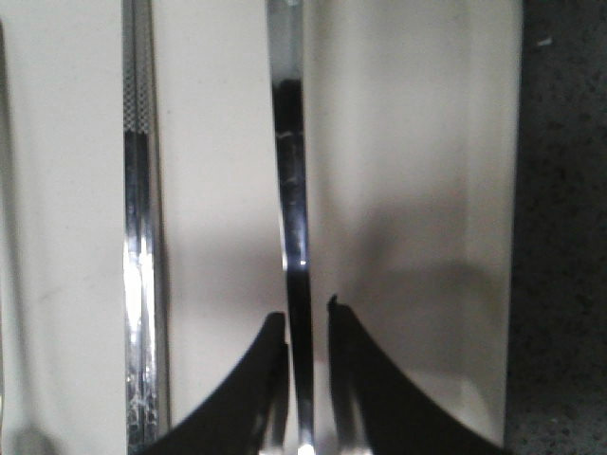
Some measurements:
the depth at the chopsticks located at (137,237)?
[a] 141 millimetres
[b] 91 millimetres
[a]
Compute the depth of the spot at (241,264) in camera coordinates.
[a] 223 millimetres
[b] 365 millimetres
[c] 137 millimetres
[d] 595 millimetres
[c]
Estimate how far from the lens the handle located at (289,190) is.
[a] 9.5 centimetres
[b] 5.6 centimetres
[a]
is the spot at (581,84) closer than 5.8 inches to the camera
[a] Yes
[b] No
[a]
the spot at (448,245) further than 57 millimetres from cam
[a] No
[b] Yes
[b]
